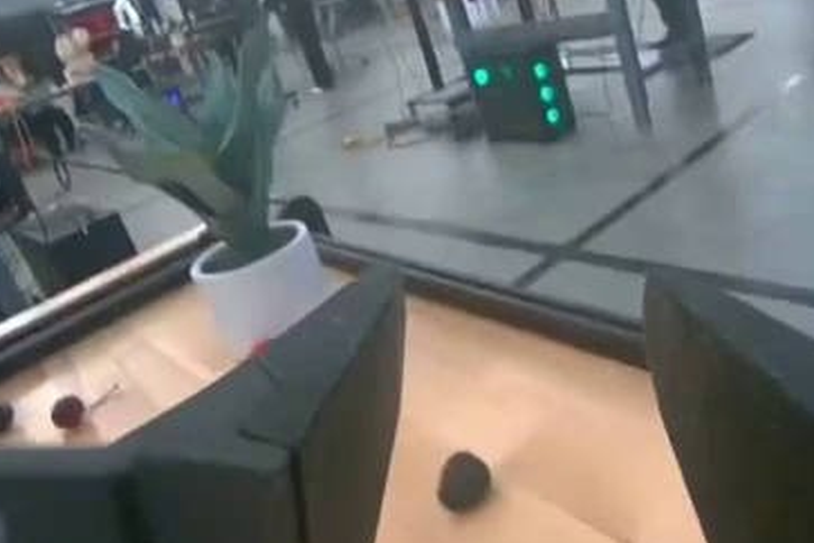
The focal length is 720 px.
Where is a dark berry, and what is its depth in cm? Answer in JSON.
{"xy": [463, 488], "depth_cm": 35.0}
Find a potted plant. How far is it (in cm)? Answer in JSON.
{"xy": [200, 155], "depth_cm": 51.9}
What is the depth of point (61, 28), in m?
4.01
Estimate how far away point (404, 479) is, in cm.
38.1
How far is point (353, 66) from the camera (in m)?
4.32
